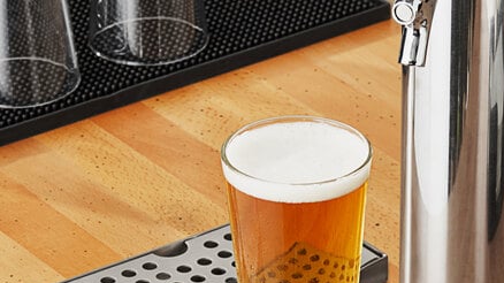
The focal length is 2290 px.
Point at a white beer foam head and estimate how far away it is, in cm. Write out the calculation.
Pixel: (297, 160)
Edges: (222, 161), (371, 159)
Span in pixels = sqrt((371 - 222)**2 + (161 - 159)**2) = 149 px
Real span ~ 8.5 cm
Distance from the camera = focal length * real span / span in pixels = 2290 * 8.5 / 149 = 130.6 cm
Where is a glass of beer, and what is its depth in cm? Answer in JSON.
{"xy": [297, 245], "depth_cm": 128.7}
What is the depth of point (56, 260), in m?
1.50
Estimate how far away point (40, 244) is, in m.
1.52
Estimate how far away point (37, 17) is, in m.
1.68
